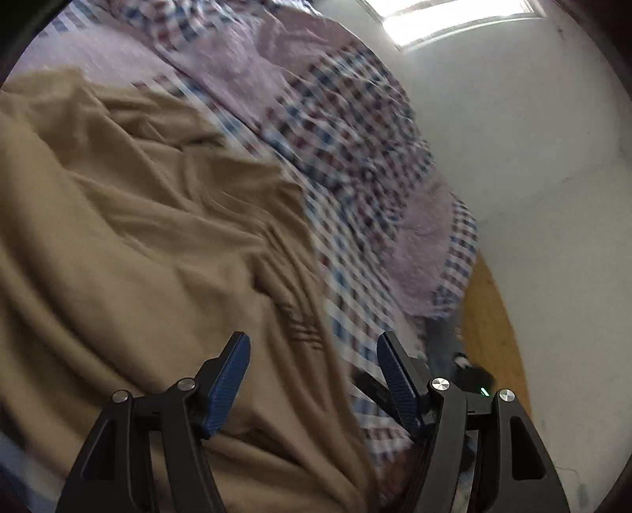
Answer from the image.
The camera depth at the point at x=140, y=326 is 11.7 centimetres.
The distance between the lens and the point at x=452, y=281 is 72.9 centimetres.
Of the point at x=360, y=292 and the point at x=494, y=372, the more remote from the camera is the point at x=494, y=372.
The range from the camera to the point at x=241, y=123 is 34.5 centimetres.
